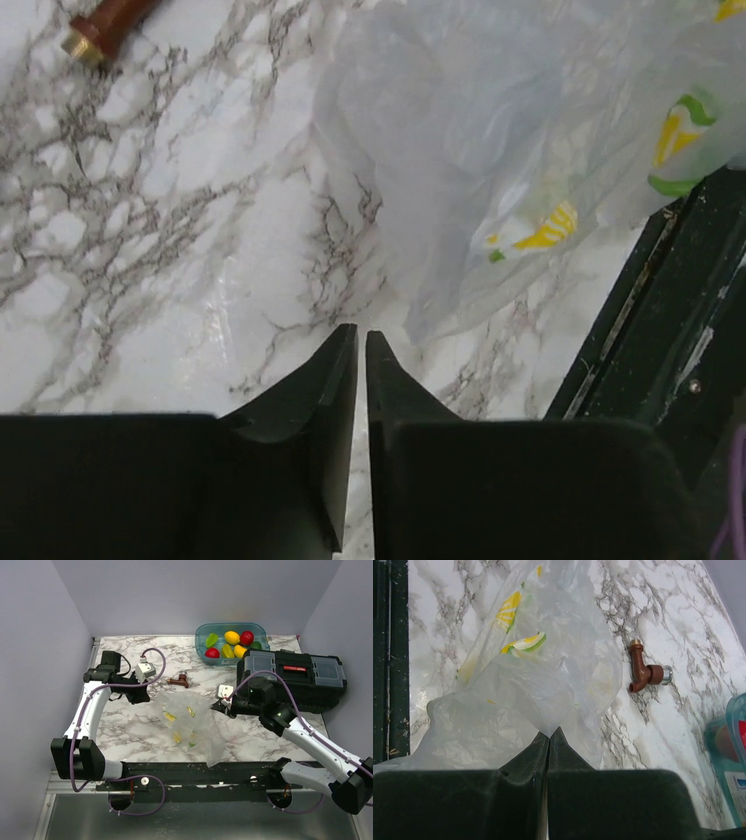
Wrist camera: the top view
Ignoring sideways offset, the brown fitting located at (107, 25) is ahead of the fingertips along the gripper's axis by 20.3 centimeters.
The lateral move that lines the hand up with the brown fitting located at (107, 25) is 15.0 centimeters to the left.
